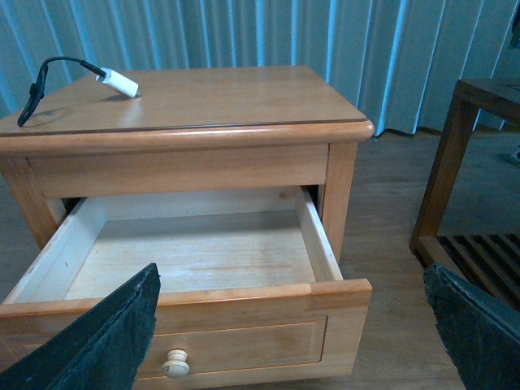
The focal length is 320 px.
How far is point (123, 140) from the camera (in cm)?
37.8
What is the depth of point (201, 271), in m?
0.458
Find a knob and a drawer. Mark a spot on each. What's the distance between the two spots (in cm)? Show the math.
Knob: at (175, 367), depth ~ 29.6 cm
Drawer: at (258, 306), depth ~ 28.9 cm
Difference across the image ~ 9.7 cm
Depth difference = 29.6 - 28.9 = 0.7 cm
Total distance = sqrt(difference across the image**2 + depth difference**2) = sqrt(9.7**2 + 0.7**2) = 9.7 cm
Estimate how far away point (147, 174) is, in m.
0.413
